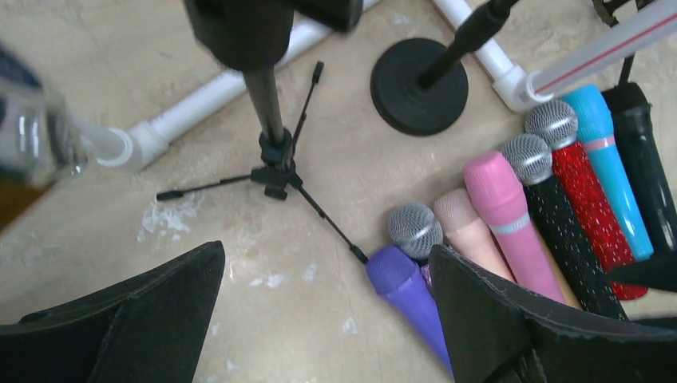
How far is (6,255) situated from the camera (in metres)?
0.32

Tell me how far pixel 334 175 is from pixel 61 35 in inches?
11.95

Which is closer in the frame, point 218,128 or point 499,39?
point 218,128

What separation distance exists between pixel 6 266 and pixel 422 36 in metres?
0.48

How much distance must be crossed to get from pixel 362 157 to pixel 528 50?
24.5 centimetres

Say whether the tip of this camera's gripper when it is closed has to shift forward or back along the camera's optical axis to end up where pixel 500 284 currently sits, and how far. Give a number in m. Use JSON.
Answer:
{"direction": "back", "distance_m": 0.051}

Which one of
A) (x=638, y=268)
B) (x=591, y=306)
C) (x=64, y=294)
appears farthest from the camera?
(x=591, y=306)

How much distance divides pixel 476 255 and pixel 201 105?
30.7 centimetres

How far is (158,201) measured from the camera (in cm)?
33.8

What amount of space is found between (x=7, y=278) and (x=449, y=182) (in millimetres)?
443

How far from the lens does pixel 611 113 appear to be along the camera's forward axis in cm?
38.2

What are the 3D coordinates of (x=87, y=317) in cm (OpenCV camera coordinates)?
(-5.2, 2.5, 7.0)

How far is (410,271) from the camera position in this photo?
1.077 feet

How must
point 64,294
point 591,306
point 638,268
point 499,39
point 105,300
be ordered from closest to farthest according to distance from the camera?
point 105,300 < point 638,268 < point 64,294 < point 591,306 < point 499,39

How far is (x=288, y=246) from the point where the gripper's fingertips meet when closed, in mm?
213

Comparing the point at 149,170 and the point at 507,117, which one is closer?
the point at 149,170

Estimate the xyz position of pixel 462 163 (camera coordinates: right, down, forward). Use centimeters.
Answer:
(13.5, -3.3, 38.8)

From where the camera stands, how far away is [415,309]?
327 millimetres

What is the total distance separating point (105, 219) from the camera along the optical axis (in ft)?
1.08

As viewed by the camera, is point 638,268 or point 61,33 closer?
point 638,268

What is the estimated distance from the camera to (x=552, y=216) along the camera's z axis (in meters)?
0.36

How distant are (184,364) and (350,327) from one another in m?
0.27

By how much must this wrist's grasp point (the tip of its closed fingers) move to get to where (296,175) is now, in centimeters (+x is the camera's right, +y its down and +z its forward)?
(-3.7, -4.1, 17.8)

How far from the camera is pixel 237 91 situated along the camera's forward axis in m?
0.35

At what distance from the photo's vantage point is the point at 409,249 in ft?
1.09

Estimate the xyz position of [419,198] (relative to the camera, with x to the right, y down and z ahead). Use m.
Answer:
(0.084, 0.006, 0.378)

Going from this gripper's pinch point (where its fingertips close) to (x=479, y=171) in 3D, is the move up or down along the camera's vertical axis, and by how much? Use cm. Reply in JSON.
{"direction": "up", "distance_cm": 4.4}
